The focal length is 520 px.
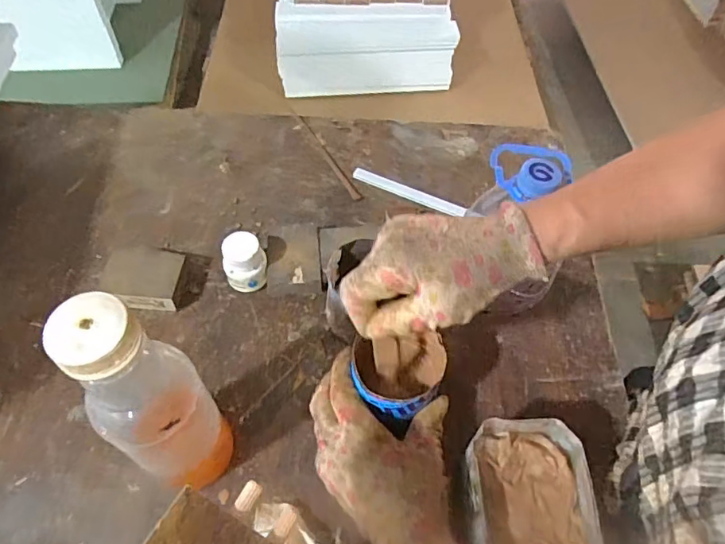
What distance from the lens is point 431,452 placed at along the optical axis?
1.201 feet

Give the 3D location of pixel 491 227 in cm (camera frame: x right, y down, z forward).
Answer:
(8.0, -2.7, 32.4)

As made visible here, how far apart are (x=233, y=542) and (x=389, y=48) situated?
1.509 metres

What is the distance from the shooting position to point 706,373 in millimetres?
231

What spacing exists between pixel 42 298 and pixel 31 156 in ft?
0.634

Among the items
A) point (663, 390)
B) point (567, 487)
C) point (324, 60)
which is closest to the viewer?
point (663, 390)

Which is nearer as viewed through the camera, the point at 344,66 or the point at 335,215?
the point at 335,215

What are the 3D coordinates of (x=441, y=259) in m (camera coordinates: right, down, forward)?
(0.047, -0.007, 0.312)

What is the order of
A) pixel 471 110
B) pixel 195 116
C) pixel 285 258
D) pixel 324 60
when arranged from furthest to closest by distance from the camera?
pixel 471 110 → pixel 324 60 → pixel 195 116 → pixel 285 258

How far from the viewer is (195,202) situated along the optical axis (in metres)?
0.549

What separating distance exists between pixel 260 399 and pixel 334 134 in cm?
33.2

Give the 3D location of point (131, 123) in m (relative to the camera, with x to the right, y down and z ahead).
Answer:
(-0.272, -0.175, 0.615)

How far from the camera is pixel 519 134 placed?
24.61 inches

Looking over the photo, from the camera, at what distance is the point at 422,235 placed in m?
0.324

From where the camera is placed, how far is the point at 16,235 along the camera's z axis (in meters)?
0.527

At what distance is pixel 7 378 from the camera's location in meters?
0.439

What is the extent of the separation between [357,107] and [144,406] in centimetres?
150.8

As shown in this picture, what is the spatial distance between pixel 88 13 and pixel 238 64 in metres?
0.435

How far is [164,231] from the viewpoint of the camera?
1.719 ft

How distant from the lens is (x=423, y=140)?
61.4 centimetres

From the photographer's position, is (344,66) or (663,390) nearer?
(663,390)

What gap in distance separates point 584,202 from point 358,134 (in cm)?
34.6

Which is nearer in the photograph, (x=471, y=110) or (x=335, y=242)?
(x=335, y=242)
